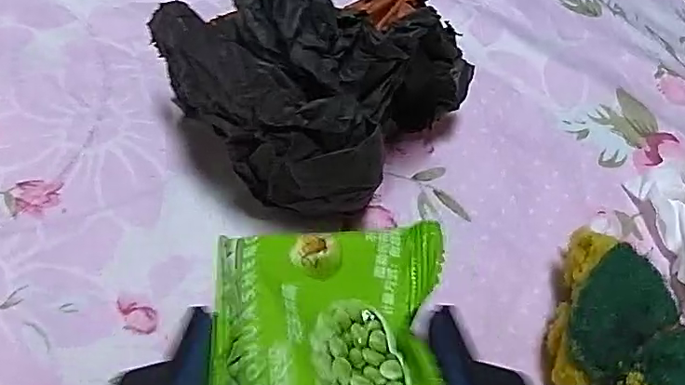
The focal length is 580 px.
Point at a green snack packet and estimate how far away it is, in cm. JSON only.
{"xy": [318, 361], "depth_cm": 9.8}
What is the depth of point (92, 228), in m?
0.134
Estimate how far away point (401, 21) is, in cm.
12.4
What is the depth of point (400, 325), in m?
0.105
